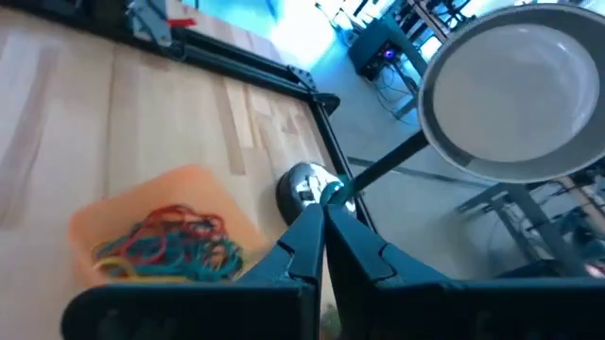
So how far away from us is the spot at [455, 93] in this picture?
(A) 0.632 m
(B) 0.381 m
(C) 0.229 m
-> (C)
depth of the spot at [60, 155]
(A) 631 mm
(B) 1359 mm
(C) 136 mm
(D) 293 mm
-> (D)
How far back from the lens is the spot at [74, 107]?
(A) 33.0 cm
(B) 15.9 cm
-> (A)
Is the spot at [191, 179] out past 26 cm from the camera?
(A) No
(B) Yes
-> (B)
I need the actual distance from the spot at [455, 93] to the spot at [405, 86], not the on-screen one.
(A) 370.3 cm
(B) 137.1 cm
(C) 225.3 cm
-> (A)
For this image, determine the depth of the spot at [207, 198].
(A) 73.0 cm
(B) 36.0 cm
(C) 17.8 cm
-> (B)
